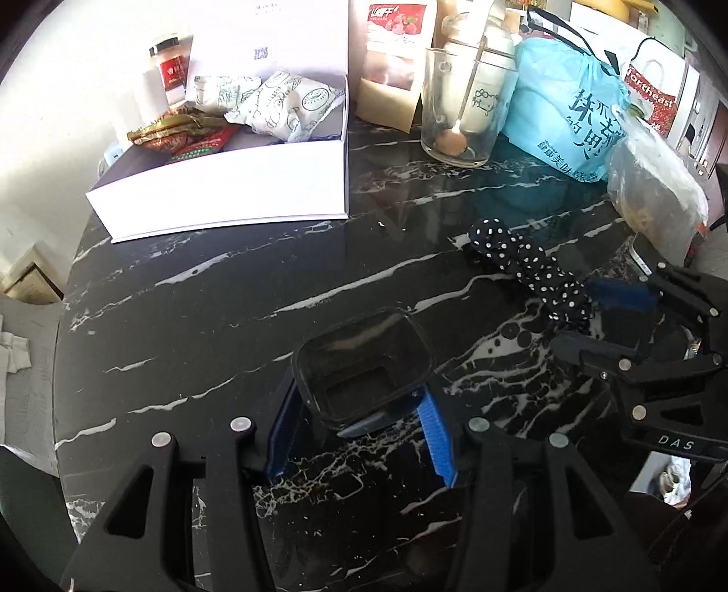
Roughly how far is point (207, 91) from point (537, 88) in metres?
0.37

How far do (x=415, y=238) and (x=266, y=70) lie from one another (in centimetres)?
30.5

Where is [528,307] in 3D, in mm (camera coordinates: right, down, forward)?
(107, 9, 156)

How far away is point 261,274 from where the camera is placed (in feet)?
0.54

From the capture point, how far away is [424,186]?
0.727 ft

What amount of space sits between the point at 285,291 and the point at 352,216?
0.08 metres

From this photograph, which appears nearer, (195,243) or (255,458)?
(255,458)

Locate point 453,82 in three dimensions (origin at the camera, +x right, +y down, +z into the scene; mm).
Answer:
(95, -216, 213)

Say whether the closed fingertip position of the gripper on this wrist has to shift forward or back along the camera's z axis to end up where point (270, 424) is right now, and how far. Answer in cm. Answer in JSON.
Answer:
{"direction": "back", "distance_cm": 5.9}

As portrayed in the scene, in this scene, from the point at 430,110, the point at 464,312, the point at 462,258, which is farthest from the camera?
the point at 430,110

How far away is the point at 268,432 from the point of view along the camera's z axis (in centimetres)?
6.9

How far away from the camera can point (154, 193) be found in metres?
0.16

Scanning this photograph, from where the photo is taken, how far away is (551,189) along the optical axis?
0.24 m

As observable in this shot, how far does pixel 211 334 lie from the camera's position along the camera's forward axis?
0.14 metres

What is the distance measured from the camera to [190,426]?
0.11m

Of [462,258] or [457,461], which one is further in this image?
[462,258]

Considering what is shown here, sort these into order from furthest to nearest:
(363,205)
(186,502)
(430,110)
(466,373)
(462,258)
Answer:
1. (430,110)
2. (363,205)
3. (462,258)
4. (466,373)
5. (186,502)

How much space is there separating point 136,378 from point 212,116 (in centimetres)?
27.2

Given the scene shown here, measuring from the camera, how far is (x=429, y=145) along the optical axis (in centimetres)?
24.3

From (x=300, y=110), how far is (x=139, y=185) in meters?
0.16

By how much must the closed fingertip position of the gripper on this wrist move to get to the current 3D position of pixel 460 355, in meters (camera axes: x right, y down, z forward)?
(0.053, -0.002, 0.008)

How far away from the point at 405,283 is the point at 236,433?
0.12 metres

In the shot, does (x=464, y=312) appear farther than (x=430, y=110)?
No

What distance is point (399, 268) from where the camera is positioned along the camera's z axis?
0.557ft

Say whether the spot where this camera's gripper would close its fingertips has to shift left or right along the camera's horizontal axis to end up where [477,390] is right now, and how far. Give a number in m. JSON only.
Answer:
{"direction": "right", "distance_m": 0.060}

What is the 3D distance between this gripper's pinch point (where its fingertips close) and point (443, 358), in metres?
0.04

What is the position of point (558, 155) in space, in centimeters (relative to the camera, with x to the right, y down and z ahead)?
(24.8, -17.2, 25.2)
